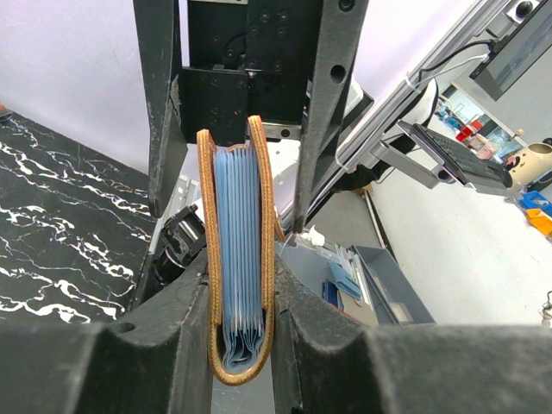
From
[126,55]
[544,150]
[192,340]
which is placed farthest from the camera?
[544,150]

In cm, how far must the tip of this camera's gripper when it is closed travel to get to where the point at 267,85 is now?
12.3

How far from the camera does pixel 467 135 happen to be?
3.371 m

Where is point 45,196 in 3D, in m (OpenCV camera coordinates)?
(-0.393, -0.018, 0.604)

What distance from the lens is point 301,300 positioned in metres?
0.092

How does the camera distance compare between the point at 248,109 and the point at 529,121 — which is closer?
the point at 248,109

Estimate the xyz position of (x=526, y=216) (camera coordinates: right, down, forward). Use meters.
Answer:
(1.555, 0.057, 2.422)

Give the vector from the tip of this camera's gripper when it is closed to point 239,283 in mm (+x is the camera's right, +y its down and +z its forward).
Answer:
(3, 3, -42)

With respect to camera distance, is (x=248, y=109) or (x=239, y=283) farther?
(x=248, y=109)

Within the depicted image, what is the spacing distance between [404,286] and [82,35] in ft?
7.785

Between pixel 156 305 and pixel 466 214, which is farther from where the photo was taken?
pixel 466 214

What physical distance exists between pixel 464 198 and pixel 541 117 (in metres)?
0.861

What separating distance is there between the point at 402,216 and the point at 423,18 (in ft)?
9.072

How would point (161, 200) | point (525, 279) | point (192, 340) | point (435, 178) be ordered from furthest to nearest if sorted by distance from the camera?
1. point (525, 279)
2. point (435, 178)
3. point (161, 200)
4. point (192, 340)

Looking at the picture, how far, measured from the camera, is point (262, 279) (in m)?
0.108

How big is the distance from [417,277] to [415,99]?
234.5 cm

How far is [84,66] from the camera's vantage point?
2.233 feet

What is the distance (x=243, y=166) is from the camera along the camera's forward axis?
11.0 cm

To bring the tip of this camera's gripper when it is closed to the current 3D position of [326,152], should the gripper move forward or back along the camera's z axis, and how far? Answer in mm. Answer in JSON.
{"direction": "forward", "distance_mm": 81}

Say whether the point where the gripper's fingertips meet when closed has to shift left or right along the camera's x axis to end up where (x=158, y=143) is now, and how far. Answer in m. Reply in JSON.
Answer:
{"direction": "left", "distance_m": 0.045}

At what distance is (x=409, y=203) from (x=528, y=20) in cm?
288.9

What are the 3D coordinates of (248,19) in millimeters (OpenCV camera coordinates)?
(-15, -100, 199)

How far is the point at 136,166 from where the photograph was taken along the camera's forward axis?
80.5 centimetres

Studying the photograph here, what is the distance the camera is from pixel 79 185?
668 mm

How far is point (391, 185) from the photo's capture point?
3664mm

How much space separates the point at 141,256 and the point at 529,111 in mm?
3353

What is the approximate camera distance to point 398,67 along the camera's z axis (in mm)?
735
